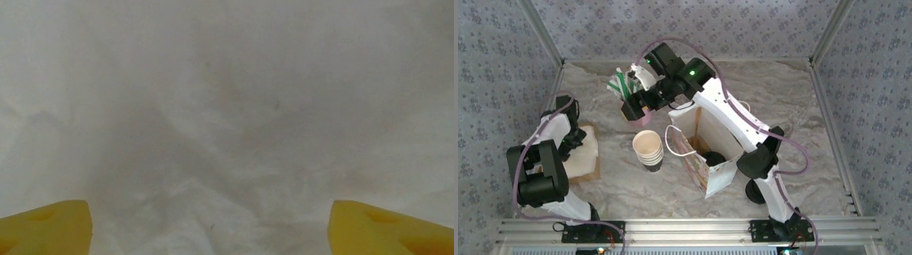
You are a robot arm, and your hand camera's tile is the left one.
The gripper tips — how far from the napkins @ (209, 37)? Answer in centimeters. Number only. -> 5.1
